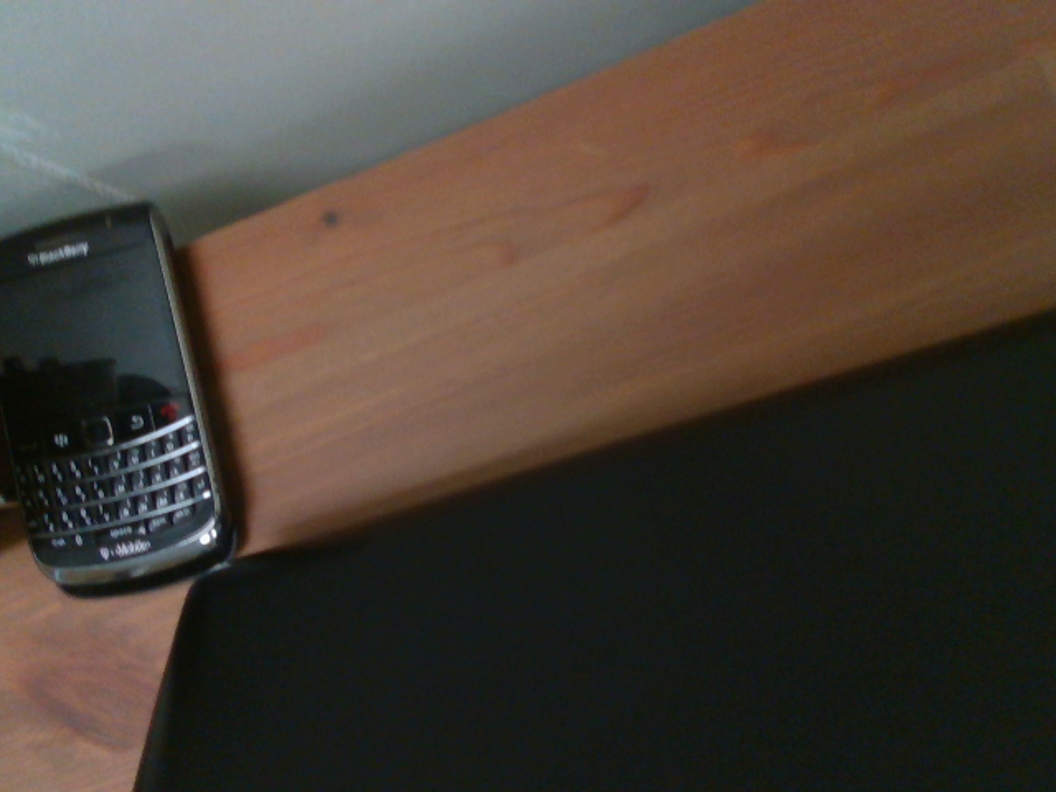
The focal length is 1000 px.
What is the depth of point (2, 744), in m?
0.297
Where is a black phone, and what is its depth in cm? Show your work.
Location: (108, 405)
Edges: (53, 223), (134, 582)
Apparent size = sqrt((134 - 53)**2 + (582 - 223)**2) = 368 px
Actual size ~ 10.4 cm
Depth = focal length * actual size / apparent size = 1000 * 10.4 / 368 = 28.3 cm
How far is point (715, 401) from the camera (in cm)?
27.6
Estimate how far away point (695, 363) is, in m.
0.277
